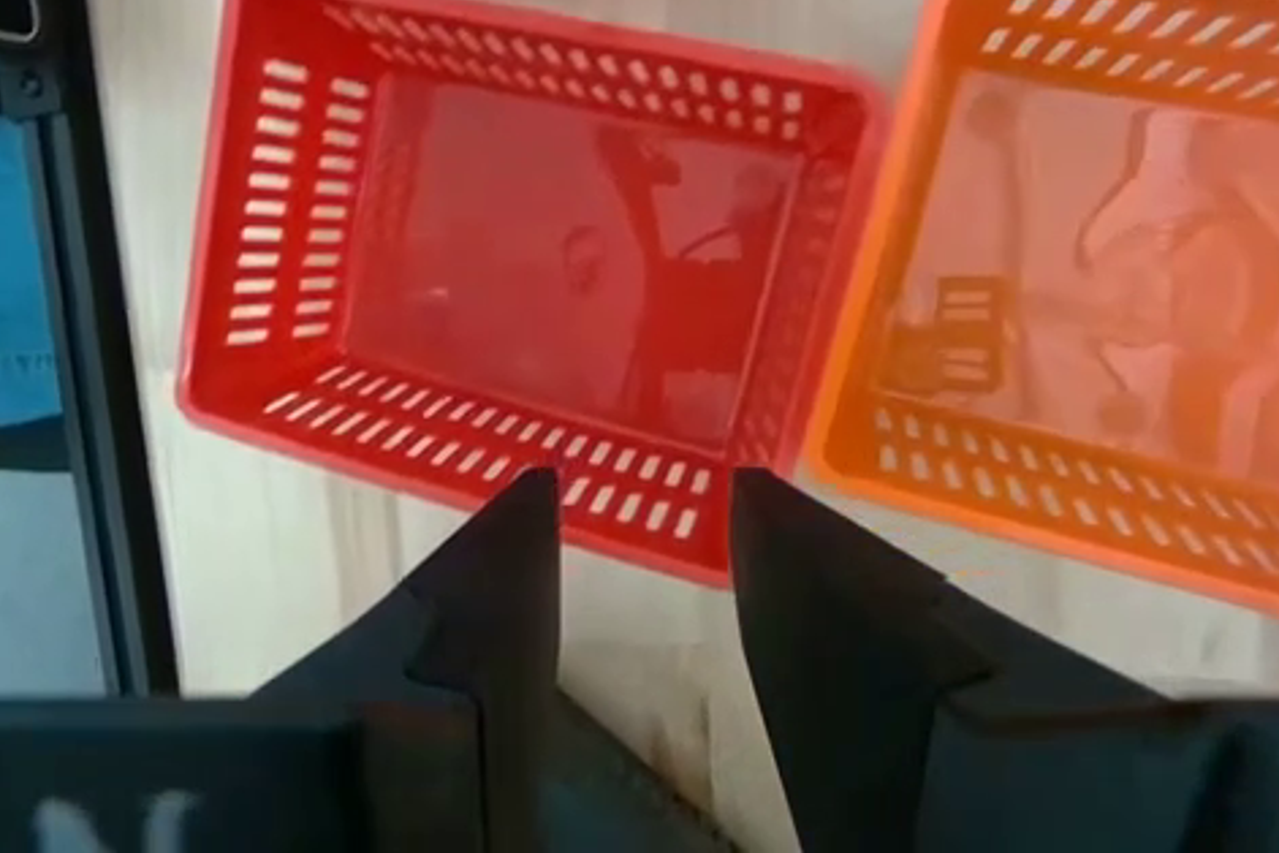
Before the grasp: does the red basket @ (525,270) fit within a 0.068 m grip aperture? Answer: Nope
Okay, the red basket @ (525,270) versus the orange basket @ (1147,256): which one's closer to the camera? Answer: The orange basket, I think.
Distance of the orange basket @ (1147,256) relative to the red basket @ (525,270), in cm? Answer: Approximately 16.1 cm.
